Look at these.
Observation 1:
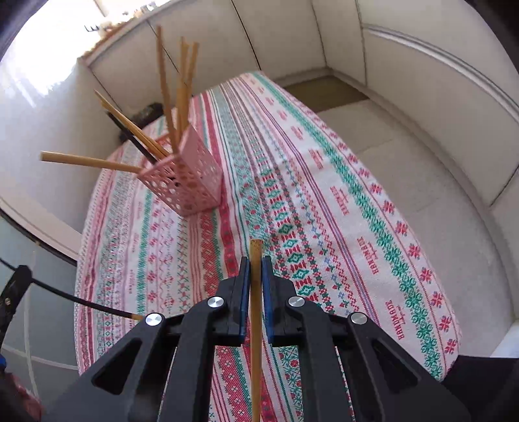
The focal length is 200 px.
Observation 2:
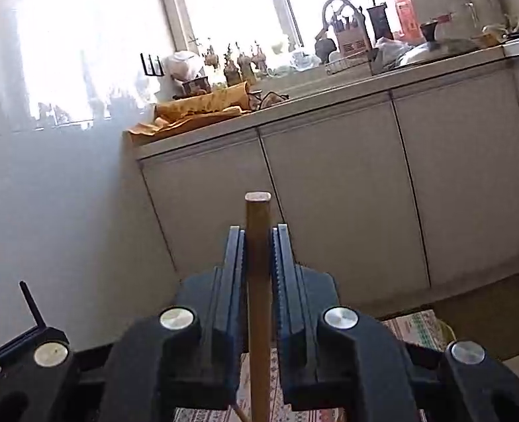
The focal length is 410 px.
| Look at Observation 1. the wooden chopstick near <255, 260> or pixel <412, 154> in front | the wooden chopstick near <255, 260> |
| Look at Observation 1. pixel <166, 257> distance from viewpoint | 10 inches |
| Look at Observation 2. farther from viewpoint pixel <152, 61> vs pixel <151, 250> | pixel <152, 61> |
